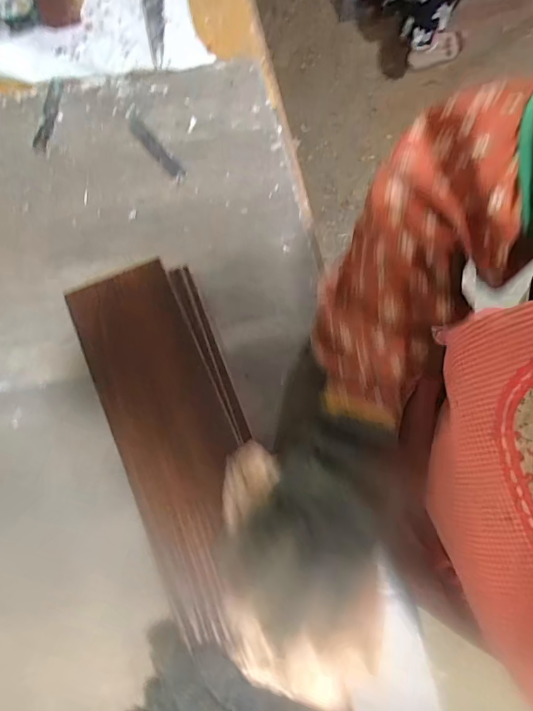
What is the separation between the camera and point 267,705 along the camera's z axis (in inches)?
9.91

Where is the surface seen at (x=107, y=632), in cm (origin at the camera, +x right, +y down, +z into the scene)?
(-11.8, 20.5, 32.2)

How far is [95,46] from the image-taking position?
51.5 cm

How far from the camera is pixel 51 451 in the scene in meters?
0.35

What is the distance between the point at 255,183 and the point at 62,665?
0.44m

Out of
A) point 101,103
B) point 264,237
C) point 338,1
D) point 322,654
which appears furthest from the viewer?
point 338,1

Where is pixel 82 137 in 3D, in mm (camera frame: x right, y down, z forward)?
(-193, -229, 457)

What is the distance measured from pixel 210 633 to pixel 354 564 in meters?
0.10

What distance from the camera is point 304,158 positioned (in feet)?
4.91

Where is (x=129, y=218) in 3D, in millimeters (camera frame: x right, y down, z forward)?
(-136, -136, 431)

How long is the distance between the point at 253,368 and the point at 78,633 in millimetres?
240

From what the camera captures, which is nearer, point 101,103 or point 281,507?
point 281,507

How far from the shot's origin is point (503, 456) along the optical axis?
213 mm

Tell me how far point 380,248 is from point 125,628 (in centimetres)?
32.9

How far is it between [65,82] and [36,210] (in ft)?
0.58

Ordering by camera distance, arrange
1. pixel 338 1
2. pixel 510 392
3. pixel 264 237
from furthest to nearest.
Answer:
pixel 338 1 > pixel 264 237 > pixel 510 392

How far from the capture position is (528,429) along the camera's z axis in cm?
20.1

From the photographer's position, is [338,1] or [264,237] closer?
[264,237]

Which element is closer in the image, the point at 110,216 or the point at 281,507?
the point at 281,507

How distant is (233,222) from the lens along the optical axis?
1.403 ft

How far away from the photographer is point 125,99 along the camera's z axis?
0.48 metres

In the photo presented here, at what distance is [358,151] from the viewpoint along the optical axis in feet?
4.83

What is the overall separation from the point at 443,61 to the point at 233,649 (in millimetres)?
1889
